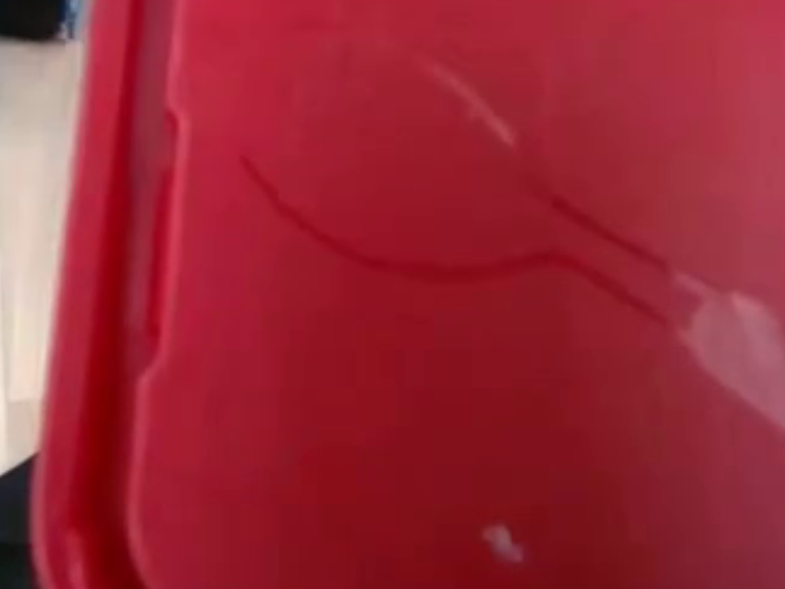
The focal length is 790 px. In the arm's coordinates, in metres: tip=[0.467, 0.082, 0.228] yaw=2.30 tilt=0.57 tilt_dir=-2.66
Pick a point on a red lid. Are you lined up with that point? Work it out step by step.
Red lid: at (560, 267)
Where the gripper would land: (390, 375)
Error right in the picture ≈ -0.003 m
Error up in the picture ≈ 0.005 m
Picture right, in the arm's axes = (cos(yaw), sin(yaw)) = (cos(2.30), sin(2.30)) = (-0.666, 0.746)
Picture up, in the arm's axes = (-sin(yaw), cos(yaw)) = (-0.746, -0.666)
Move = error right × picture right + error up × picture up = -0.003 × (-0.666, 0.746) + 0.005 × (-0.746, -0.666) = (-0.002, -0.006) m
New position = tip + move = (0.467, 0.082) + (-0.002, -0.006) = (0.465, 0.076) m
Length of the move = √((-0.002)² + (-0.006)²) = 0.006 m
Lined up (within 0.02 m)? 0.006 < 0.02, so yes
